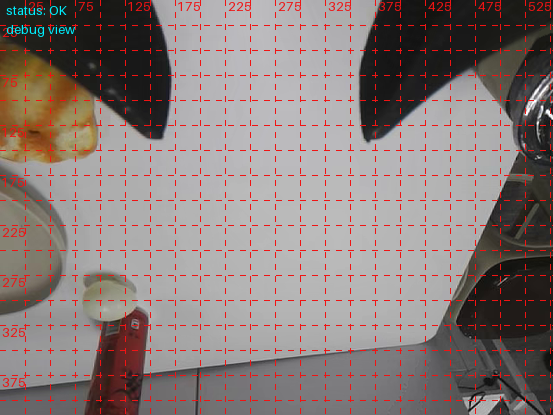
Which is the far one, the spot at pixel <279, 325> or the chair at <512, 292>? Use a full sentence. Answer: Between the spot at pixel <279, 325> and the chair at <512, 292>, the more distant from the lens is the chair at <512, 292>.
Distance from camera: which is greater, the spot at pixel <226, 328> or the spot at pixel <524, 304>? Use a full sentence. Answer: Ranking the spot at pixel <226, 328> and the spot at pixel <524, 304> by depth, the farther comes out as the spot at pixel <524, 304>.
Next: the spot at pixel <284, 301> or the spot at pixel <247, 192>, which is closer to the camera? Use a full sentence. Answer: In the comparison between the spot at pixel <284, 301> and the spot at pixel <247, 192>, the closer to the camera is the spot at pixel <247, 192>.
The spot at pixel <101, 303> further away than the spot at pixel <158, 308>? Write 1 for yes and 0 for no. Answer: 0
